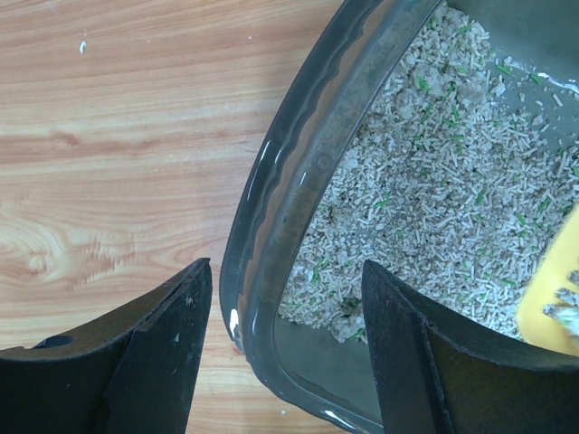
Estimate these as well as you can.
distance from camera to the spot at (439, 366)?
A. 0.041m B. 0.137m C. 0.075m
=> C
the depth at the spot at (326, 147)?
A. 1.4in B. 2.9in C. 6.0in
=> C
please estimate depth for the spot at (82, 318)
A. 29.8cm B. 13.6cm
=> A
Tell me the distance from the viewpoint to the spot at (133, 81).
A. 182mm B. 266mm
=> B
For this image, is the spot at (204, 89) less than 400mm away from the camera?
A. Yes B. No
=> A
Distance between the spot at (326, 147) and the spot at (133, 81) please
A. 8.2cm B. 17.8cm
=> B
